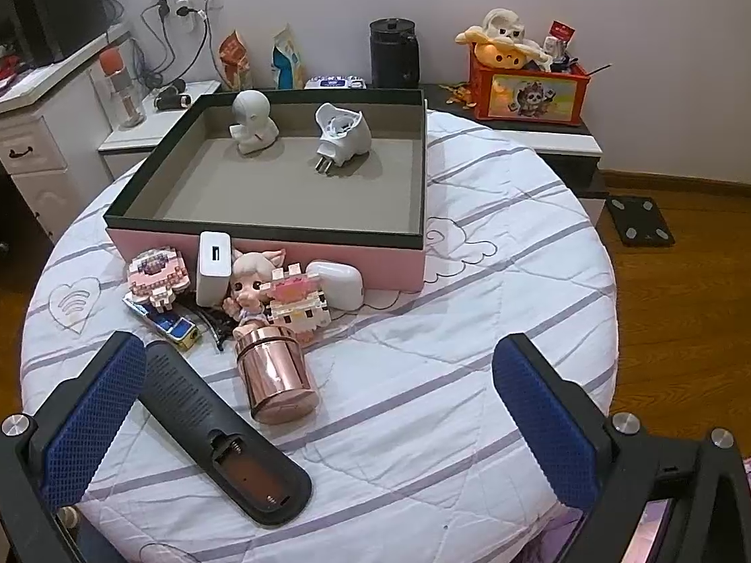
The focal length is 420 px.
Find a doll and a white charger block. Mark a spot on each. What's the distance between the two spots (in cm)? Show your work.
Doll: pixel (251, 270), depth ≈ 30.0 cm
White charger block: pixel (341, 282), depth ≈ 29.6 cm
Difference in the image plane ≈ 6.6 cm
Depth difference = 30.0 − 29.6 = 0.4 cm
Straight-line distance = √(difference in the image plane² + depth difference²) = √(6.6² + 0.4²) = 6.6 cm
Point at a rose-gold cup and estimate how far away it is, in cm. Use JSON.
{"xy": [281, 391], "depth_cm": 23.2}
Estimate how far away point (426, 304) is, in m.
0.307
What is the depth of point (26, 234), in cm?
162.4
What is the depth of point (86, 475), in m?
0.068
